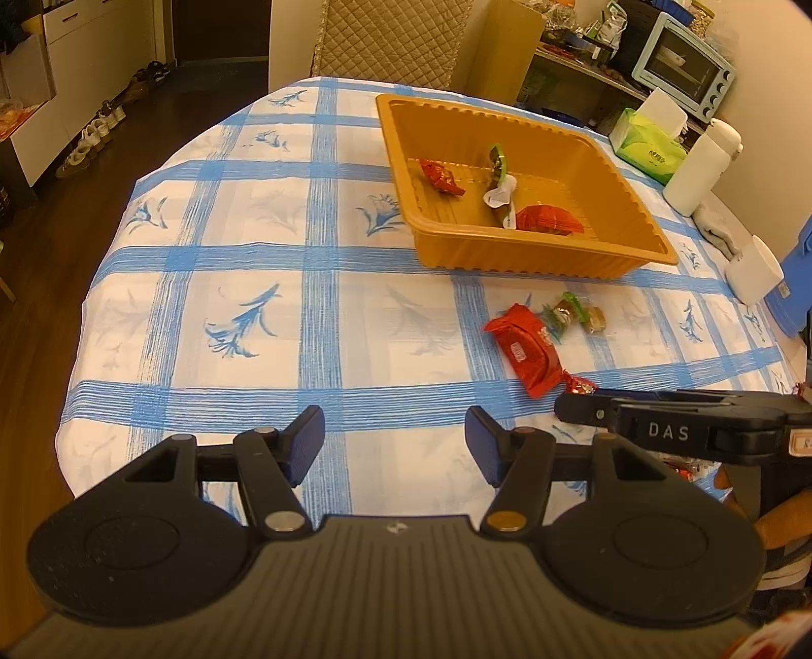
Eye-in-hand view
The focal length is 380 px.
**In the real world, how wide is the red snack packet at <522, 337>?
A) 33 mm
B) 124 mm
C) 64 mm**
A

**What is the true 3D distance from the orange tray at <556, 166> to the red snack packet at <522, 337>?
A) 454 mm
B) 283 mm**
B

